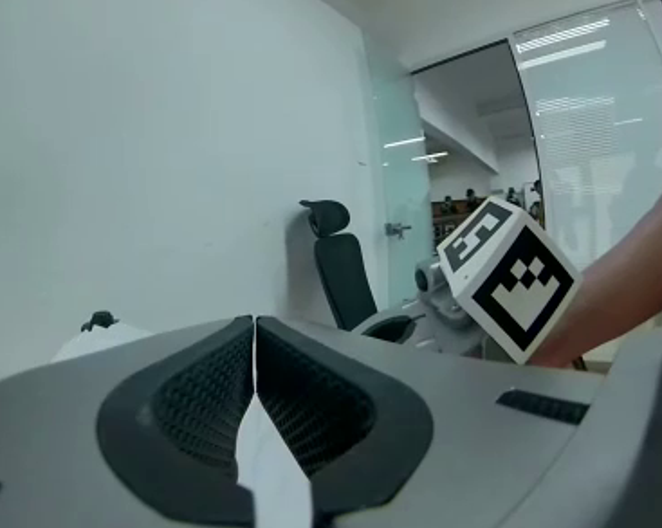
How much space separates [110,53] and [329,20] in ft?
4.678

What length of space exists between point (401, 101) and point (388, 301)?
1.540m

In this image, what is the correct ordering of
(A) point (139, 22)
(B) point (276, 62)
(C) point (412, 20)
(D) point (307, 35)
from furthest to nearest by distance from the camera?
(C) point (412, 20)
(D) point (307, 35)
(B) point (276, 62)
(A) point (139, 22)

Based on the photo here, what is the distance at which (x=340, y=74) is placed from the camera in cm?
139.9

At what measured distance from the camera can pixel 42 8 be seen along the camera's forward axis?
0.268 metres

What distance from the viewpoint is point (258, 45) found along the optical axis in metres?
0.937

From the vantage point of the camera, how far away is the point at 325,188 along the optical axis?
4.360 ft

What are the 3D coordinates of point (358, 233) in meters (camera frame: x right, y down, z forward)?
(0.154, -0.169, 1.570)

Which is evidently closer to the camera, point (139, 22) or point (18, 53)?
point (18, 53)

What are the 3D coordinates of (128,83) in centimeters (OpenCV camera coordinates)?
(-60.9, -54.4, 56.0)

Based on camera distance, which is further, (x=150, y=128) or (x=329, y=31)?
(x=329, y=31)

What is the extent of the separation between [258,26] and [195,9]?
338mm

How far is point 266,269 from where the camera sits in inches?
42.26

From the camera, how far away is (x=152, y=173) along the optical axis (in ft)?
2.222

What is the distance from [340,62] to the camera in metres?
1.401

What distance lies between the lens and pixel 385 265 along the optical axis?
1.827 meters

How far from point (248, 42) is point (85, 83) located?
2.417ft

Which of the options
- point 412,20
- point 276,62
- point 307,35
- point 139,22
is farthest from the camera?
point 412,20

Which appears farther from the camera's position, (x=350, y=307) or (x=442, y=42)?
(x=442, y=42)

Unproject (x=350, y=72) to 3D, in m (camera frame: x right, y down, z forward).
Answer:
(0.187, -1.185, 1.485)

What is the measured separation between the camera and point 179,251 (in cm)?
78.4

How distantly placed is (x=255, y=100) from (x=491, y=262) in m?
1.110

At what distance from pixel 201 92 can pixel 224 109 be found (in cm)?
11.1
